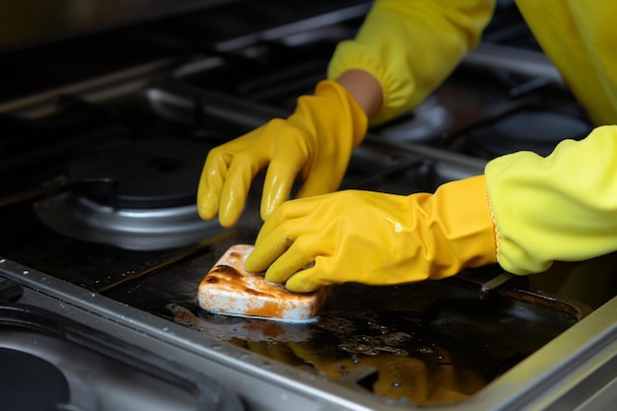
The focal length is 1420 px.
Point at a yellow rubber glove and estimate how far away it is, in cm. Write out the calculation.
Position in the image: (376, 237)
Edge pixels: (251, 252), (492, 225)
Size in pixels = sqrt((492 - 251)**2 + (252 - 225)**2) = 243 px
True size ~ 21.3 cm
Distance from the camera = focal length * true size / size in pixels = 1420 * 21.3 / 243 = 124.5 cm
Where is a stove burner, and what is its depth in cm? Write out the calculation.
Position in the image: (133, 196)
Edge pixels: (36, 212), (196, 186)
Size in pixels = sqrt((196 - 36)**2 + (212 - 186)**2) = 162 px
True size ~ 16.5 cm
Distance from the camera = focal length * true size / size in pixels = 1420 * 16.5 / 162 = 144.6 cm
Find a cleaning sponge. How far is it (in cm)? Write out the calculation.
Position in the image: (253, 293)
Edge pixels: (203, 278), (318, 310)
Size in pixels = sqrt((318 - 203)**2 + (310 - 278)**2) = 119 px
True size ~ 10.4 cm
Distance from the camera = focal length * true size / size in pixels = 1420 * 10.4 / 119 = 124.1 cm
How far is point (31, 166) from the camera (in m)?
1.56
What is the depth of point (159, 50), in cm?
181.1
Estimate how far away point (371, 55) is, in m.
1.58
